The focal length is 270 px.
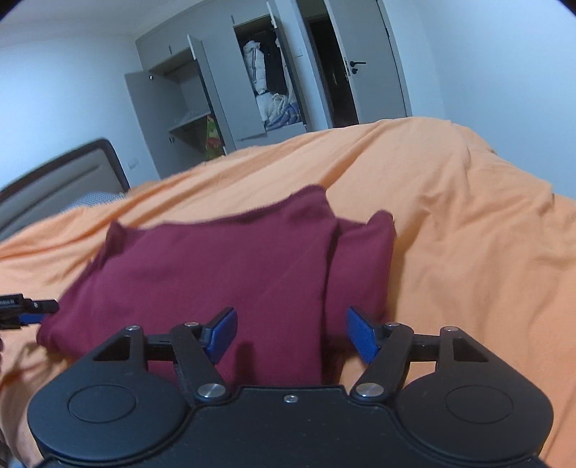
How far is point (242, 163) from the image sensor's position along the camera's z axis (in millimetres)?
638

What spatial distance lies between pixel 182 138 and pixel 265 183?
3.148m

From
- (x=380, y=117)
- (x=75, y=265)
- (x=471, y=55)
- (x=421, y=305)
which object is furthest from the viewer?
(x=380, y=117)

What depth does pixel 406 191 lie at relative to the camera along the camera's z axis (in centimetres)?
31.4

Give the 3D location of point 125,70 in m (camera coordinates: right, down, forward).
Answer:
(-1.891, -1.975, 2.093)

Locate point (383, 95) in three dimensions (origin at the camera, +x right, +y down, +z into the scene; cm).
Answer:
(83.4, -139.4, 210.9)

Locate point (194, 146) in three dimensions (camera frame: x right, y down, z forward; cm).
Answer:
(-134.2, -134.7, 329.3)

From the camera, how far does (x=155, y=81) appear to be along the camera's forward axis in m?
2.559

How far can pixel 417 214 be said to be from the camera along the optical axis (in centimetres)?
27.2

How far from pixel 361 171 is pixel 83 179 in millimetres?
2130

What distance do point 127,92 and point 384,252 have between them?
3220 mm

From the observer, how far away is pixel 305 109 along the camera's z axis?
2.502m

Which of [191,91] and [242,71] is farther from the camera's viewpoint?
[191,91]

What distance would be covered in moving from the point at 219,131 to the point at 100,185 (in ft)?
4.115

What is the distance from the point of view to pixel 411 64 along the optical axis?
2.061 meters

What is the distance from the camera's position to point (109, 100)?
196.8 centimetres

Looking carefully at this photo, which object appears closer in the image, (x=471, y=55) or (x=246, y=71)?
(x=471, y=55)

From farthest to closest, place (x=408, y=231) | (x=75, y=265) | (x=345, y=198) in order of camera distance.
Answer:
(x=75, y=265) → (x=345, y=198) → (x=408, y=231)

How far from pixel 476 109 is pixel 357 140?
1.840 meters

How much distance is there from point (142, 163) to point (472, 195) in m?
2.970

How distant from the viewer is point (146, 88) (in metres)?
2.424

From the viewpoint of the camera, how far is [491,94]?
4.142 feet
